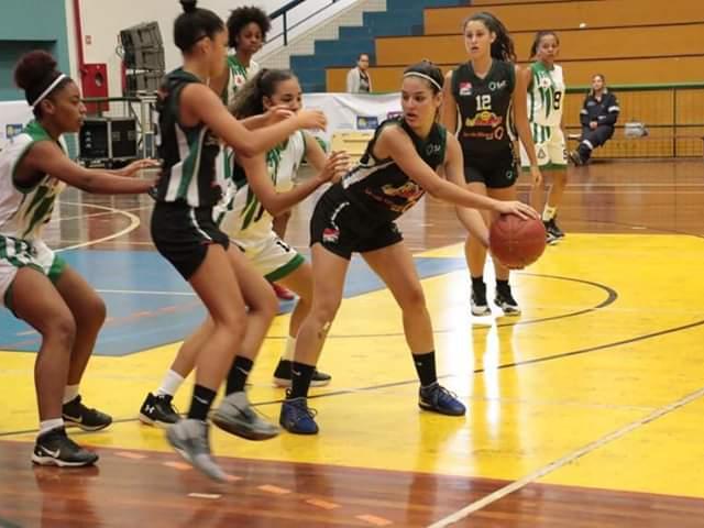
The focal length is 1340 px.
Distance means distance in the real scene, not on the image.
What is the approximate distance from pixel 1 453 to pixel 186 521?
1404mm

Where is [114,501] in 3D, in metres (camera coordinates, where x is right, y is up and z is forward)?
(-0.88, -0.88, 4.93)

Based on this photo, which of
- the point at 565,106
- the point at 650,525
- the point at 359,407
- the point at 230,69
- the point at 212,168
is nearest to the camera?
the point at 650,525

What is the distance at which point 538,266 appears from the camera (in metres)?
11.0

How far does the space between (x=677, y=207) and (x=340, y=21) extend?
15200 mm

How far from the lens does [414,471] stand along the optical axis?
5.26 metres

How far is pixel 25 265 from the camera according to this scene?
557 cm

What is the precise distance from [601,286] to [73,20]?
20.0 m

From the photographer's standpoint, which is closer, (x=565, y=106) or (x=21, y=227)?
(x=21, y=227)

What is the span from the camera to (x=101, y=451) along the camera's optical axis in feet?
18.7

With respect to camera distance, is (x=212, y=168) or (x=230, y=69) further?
(x=230, y=69)

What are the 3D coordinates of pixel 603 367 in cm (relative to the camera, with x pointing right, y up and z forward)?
(133, -55, 706)

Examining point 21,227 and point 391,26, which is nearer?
point 21,227

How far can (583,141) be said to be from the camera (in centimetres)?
2226

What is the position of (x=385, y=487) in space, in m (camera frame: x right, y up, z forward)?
(0.13, -0.84, 5.02)

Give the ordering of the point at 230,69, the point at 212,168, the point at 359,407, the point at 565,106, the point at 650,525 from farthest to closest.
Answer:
1. the point at 565,106
2. the point at 230,69
3. the point at 359,407
4. the point at 212,168
5. the point at 650,525

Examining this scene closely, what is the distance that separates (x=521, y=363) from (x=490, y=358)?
9.4 inches

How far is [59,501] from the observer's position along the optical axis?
4.95 m

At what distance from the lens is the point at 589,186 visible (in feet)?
60.7

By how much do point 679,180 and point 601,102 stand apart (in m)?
3.99

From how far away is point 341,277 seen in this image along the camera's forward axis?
20.0 ft

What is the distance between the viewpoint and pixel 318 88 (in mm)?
27105

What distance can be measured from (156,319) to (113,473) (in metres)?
3.65
